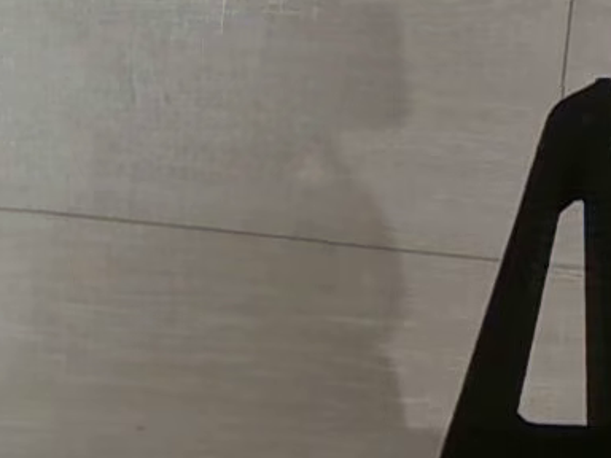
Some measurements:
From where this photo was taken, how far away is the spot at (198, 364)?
The depth is 58.0 centimetres.
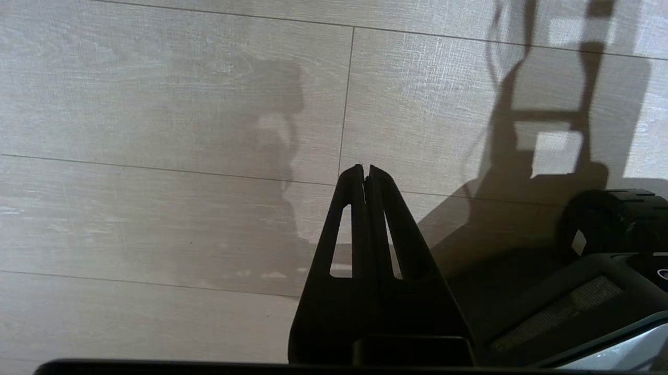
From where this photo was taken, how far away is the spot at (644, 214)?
The depth is 35.1 centimetres.
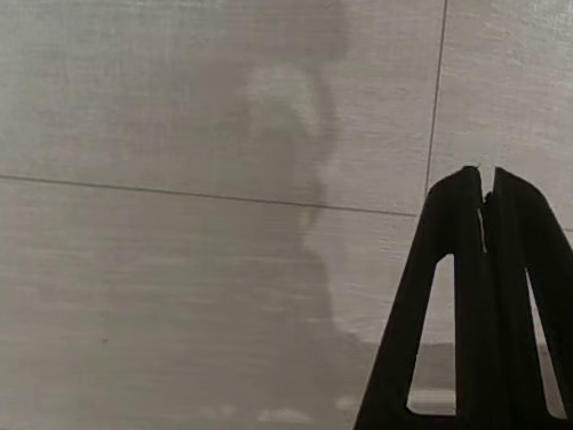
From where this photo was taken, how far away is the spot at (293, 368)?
The depth is 51.4 centimetres.
